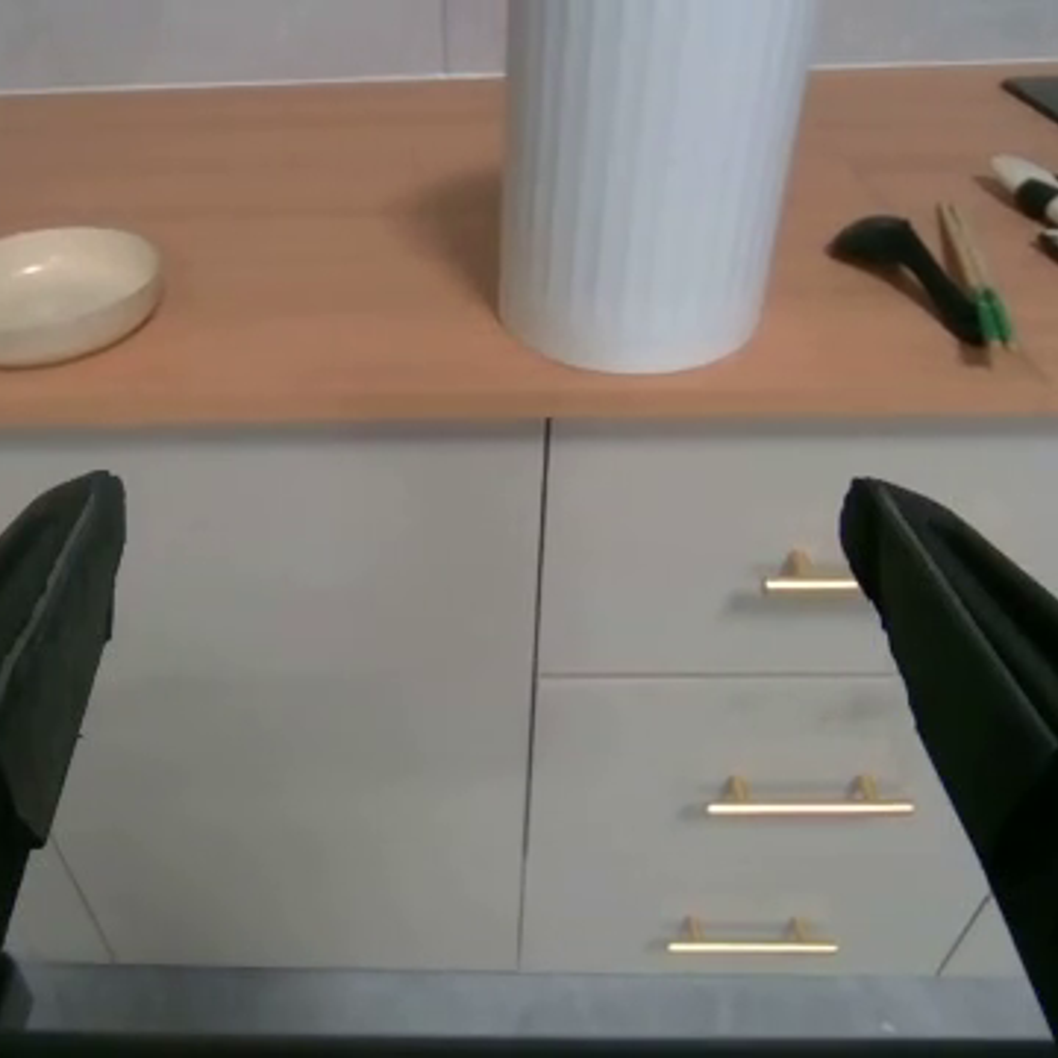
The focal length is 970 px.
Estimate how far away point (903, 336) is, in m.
0.508
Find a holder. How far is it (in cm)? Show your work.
Position in the image: (653, 177)
Edges: (505, 179), (787, 189)
Size in the image = sqrt((787 - 505)^2 + (189 - 179)^2) = 282 px
True size: about 13.1 cm
Depth = focal length * true size / size in the image = 970 * 13.1 / 282 = 45.1 cm
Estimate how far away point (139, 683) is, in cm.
65.7
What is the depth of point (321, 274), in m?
0.580
